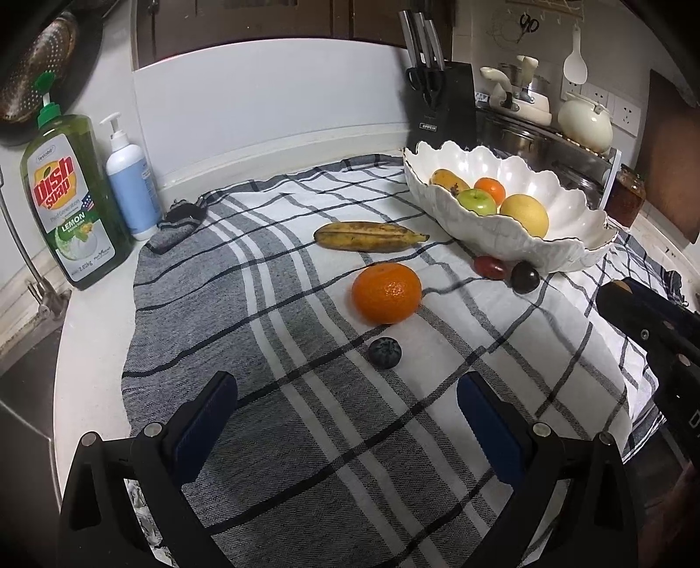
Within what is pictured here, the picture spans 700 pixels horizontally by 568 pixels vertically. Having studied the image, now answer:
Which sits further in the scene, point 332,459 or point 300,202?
point 300,202

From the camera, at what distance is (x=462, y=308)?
0.201 m

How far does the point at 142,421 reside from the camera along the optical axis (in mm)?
128

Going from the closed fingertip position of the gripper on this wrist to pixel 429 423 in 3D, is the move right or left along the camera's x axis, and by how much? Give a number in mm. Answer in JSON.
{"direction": "right", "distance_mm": 48}

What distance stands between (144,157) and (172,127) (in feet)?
0.253

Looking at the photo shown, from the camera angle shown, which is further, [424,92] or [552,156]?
[552,156]

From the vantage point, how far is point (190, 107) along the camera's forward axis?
27.3 cm

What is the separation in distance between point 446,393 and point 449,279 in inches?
4.27

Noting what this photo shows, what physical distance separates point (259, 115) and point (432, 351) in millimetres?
423

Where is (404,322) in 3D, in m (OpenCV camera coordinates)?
(0.042, 0.019, 0.192)

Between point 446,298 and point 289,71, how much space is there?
0.423 metres

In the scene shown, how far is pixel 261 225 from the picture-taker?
0.964 ft

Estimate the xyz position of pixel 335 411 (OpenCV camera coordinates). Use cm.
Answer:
(-0.7, 6.7, 14.6)

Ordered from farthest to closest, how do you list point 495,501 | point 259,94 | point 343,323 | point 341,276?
point 259,94 > point 341,276 > point 343,323 > point 495,501

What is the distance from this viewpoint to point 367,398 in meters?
0.152

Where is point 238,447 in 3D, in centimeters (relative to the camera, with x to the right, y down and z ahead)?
(-6.2, 8.6, 12.7)

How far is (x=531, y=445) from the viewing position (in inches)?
2.21

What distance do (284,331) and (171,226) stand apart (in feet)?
0.764

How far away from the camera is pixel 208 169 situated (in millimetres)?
348

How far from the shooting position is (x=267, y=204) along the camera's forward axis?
0.331 meters

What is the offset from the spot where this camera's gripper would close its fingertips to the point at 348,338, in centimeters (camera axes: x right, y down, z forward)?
(0.2, -0.6, 5.3)

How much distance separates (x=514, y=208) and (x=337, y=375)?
9.45 inches

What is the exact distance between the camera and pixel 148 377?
0.498 ft

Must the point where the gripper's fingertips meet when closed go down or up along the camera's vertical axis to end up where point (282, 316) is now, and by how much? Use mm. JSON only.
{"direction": "up", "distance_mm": 20}

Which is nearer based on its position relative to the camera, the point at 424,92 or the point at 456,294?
the point at 456,294

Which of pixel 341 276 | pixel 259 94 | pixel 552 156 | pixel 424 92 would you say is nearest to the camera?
pixel 341 276

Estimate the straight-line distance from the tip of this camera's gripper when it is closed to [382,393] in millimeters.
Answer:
40
